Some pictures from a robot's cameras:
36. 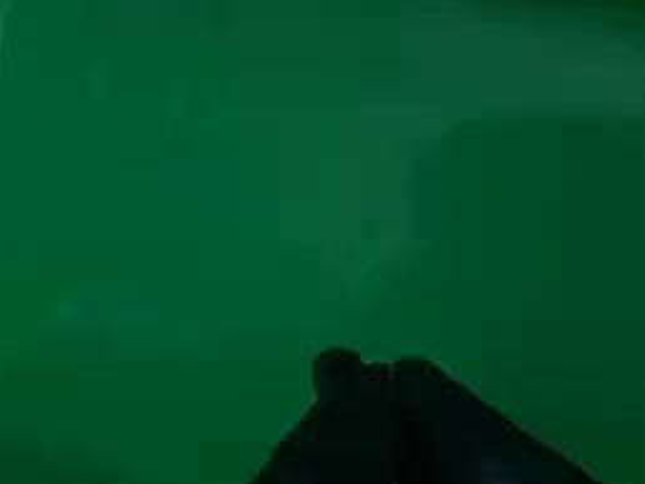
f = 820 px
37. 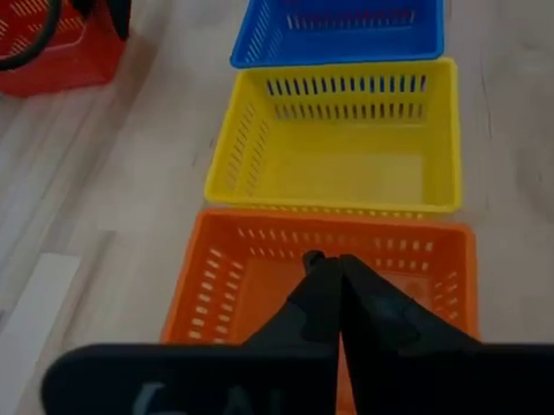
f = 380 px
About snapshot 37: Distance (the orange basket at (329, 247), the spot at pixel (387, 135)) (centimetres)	12
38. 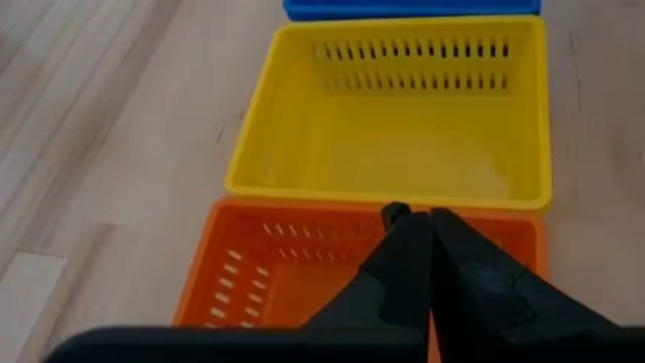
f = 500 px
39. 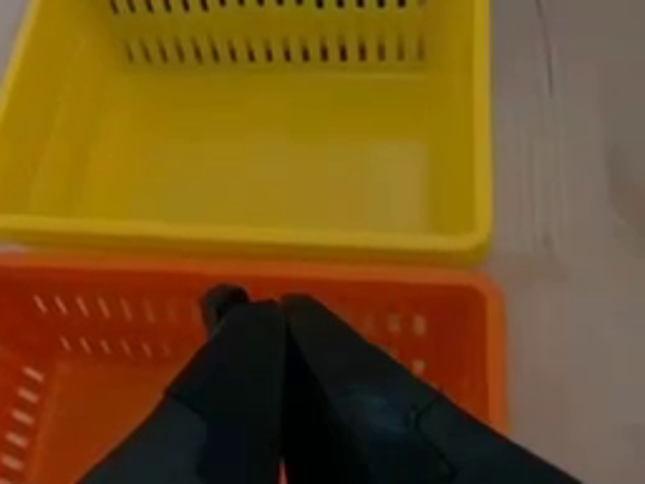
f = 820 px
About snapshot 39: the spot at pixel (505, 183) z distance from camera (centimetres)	31
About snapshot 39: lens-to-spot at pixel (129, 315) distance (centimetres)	25
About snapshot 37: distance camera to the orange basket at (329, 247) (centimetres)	23
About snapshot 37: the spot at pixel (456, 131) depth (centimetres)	21
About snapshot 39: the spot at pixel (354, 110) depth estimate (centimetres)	32
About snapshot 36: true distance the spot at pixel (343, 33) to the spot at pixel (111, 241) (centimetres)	6
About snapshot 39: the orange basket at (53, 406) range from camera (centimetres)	27
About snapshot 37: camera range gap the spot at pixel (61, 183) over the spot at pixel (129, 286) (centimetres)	7
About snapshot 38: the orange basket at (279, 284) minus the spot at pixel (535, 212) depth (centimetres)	9
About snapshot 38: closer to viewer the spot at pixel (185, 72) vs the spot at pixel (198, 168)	spot at pixel (198, 168)
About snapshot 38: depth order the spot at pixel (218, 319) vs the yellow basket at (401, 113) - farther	yellow basket at (401, 113)
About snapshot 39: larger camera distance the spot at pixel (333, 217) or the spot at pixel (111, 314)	spot at pixel (333, 217)
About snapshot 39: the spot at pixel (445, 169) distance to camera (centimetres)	30
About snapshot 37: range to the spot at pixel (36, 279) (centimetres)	32
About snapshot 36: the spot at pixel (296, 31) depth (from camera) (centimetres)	15
